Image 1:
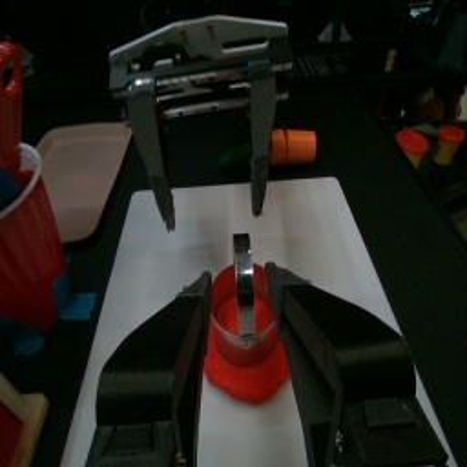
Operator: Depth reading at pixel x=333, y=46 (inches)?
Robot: roughly 21.8 in
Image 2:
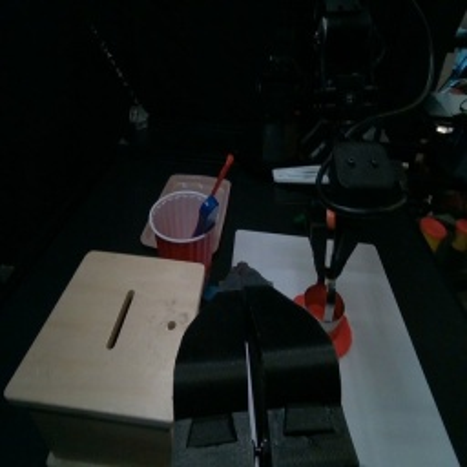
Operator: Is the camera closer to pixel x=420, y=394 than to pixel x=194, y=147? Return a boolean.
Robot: true
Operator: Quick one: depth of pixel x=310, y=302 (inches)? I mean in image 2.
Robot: roughly 15.3 in
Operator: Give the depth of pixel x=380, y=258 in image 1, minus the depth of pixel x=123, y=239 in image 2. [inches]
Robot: -8.7 in
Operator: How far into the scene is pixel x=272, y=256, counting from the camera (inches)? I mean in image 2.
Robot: roughly 19.6 in
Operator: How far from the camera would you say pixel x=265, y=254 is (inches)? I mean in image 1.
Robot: roughly 12.3 in
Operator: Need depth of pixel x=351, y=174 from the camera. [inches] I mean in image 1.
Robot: roughly 15.1 in
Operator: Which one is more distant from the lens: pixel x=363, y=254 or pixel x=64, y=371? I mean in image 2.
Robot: pixel x=363, y=254
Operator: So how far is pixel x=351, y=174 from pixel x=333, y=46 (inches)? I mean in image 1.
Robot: roughly 10.9 in
